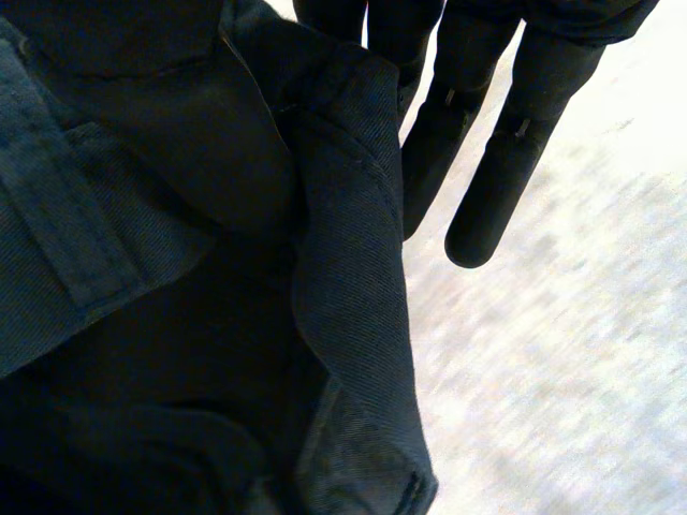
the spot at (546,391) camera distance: 49.4 centimetres
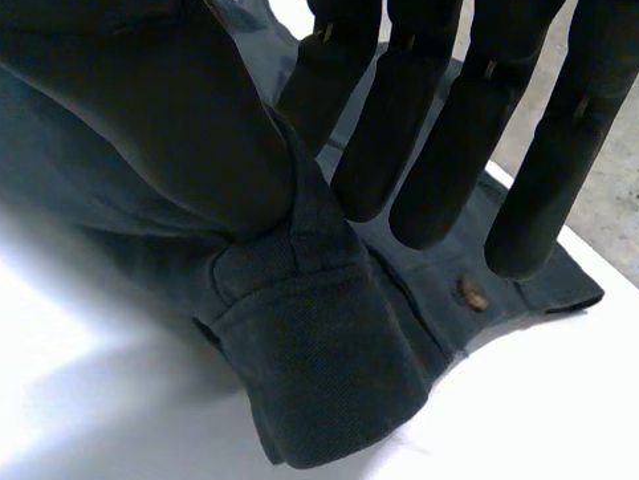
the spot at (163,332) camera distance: 18.0 centimetres
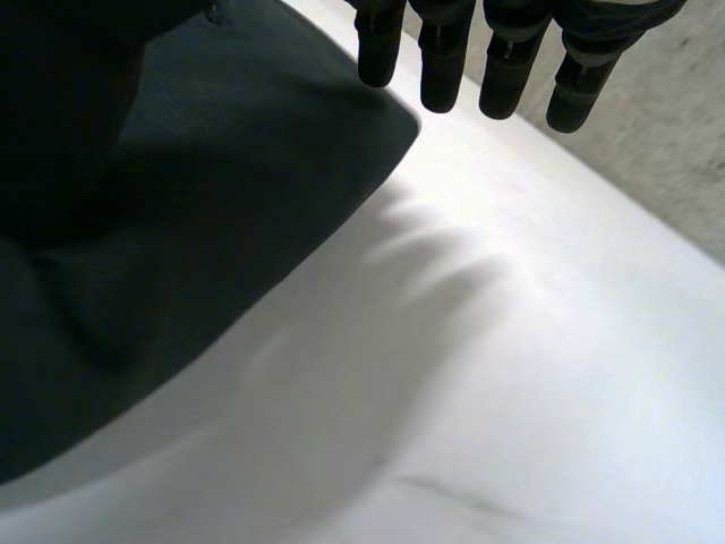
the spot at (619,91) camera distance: 51.0 centimetres
